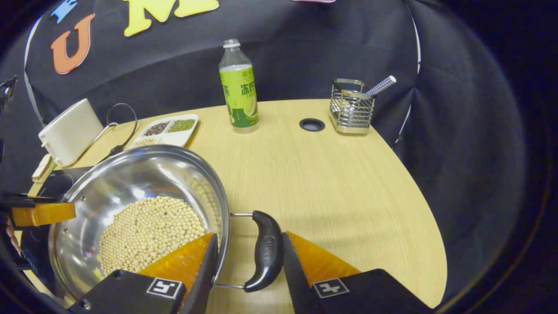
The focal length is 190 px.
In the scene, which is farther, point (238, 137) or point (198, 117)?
point (198, 117)

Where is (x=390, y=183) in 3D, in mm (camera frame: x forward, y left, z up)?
(261, -183, -45)

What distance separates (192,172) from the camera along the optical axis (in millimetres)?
200

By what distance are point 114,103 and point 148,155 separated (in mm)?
634

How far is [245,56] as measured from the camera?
0.297 meters

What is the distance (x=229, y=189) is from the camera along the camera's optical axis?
26.1 cm

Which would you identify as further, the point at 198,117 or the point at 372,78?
the point at 372,78

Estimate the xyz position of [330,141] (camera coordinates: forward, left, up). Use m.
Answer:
(0.351, -0.100, 0.033)

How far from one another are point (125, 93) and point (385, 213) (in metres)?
0.881

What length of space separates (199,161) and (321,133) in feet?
0.862

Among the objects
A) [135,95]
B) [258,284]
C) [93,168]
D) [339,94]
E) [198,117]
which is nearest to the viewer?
[258,284]

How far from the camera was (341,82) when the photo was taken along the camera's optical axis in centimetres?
38.8

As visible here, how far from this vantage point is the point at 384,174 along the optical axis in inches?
10.94

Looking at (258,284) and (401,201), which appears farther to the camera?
(401,201)

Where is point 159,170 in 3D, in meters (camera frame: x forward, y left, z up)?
(0.214, 0.162, -0.020)

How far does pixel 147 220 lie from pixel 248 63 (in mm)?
337

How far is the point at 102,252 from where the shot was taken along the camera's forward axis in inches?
5.44

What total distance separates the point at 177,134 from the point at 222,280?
34.7 cm

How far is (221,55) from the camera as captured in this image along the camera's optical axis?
1.676ft

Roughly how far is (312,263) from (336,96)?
0.356 m

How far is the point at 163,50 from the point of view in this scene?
1.476 ft

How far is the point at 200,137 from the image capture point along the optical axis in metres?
0.377

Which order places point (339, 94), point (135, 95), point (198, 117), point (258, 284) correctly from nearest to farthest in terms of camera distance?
point (258, 284) → point (339, 94) → point (198, 117) → point (135, 95)
